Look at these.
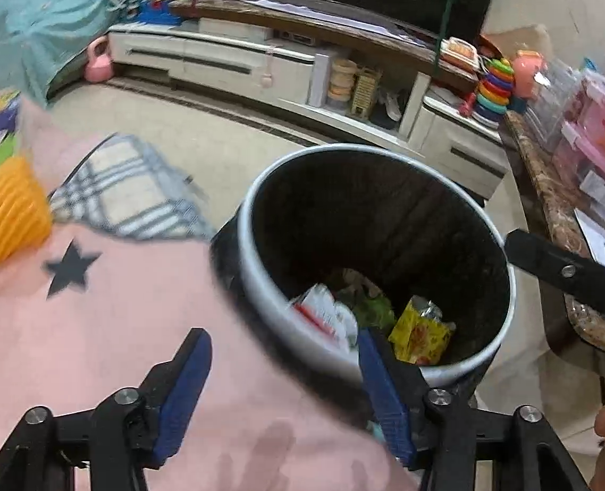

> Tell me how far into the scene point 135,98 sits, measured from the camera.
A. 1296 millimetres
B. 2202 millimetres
A
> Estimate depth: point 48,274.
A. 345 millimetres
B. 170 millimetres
B
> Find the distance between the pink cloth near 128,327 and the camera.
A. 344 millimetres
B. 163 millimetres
B
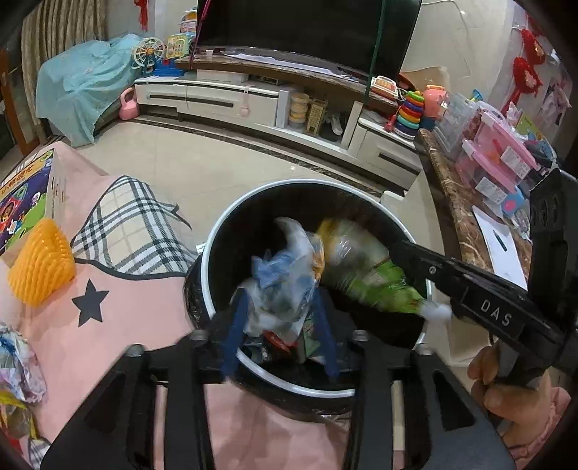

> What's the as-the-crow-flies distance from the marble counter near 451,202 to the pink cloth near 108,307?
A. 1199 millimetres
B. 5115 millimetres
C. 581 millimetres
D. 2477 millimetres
C
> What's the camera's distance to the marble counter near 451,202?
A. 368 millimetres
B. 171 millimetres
A
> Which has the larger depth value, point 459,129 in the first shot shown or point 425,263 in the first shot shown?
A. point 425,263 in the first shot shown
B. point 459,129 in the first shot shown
B
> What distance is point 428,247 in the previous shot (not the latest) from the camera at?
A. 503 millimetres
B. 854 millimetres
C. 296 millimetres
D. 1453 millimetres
C
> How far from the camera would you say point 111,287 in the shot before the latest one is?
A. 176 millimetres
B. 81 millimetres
A
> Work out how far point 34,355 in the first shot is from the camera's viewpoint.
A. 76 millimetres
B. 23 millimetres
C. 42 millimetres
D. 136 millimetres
D
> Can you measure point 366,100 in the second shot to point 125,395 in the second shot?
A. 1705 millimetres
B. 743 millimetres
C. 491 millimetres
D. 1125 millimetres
D
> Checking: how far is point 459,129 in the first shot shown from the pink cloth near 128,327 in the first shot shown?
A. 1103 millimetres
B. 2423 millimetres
A
